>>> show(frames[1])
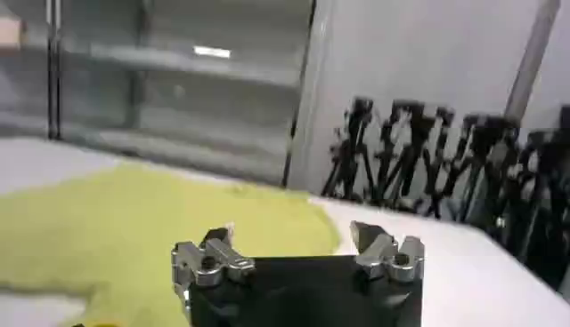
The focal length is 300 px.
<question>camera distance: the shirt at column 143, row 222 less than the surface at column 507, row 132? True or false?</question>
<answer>True.</answer>
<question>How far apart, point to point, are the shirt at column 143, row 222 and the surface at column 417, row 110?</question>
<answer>4 feet.</answer>
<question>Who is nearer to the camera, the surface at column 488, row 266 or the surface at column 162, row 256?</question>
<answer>The surface at column 162, row 256.</answer>
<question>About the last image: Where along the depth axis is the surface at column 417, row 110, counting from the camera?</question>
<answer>4 feet.</answer>
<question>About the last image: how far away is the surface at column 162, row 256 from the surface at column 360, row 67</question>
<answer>5 feet.</answer>
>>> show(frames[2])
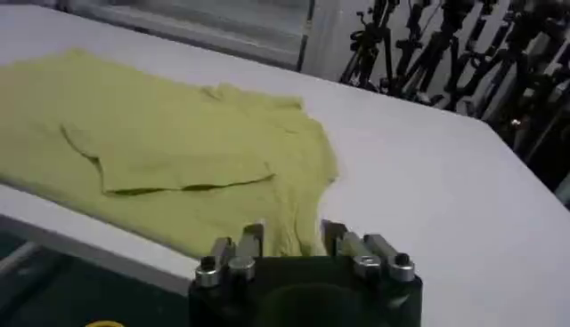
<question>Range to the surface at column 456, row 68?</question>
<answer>4 feet.</answer>
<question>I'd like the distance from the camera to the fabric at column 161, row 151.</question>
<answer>1 foot.</answer>
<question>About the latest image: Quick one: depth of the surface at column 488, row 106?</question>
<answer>4 feet.</answer>
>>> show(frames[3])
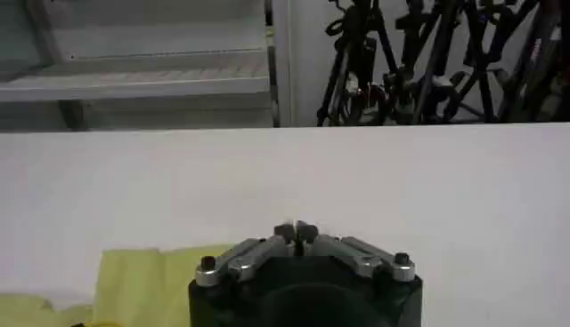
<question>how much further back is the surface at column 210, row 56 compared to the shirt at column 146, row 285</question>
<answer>3 feet.</answer>
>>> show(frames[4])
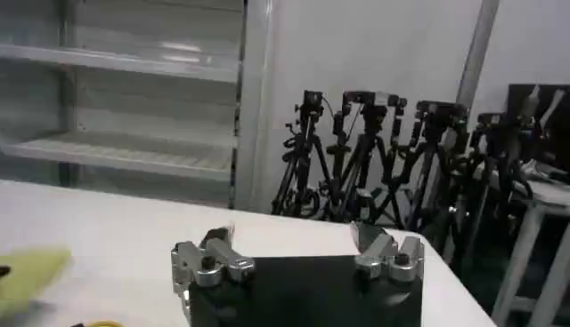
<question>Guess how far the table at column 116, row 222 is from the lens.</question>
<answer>2 feet.</answer>
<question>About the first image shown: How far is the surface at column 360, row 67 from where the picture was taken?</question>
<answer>5 feet.</answer>
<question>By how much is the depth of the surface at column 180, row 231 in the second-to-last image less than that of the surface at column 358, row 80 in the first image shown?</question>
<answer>4 feet.</answer>
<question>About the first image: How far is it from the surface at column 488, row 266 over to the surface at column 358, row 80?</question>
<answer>4 feet.</answer>
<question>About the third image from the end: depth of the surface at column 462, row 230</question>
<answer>1 foot.</answer>
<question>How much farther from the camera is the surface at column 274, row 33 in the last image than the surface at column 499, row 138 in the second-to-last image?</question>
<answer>4 feet.</answer>
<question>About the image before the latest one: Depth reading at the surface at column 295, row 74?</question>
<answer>4 feet.</answer>
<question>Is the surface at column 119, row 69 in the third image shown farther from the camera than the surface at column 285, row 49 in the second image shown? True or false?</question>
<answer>False.</answer>
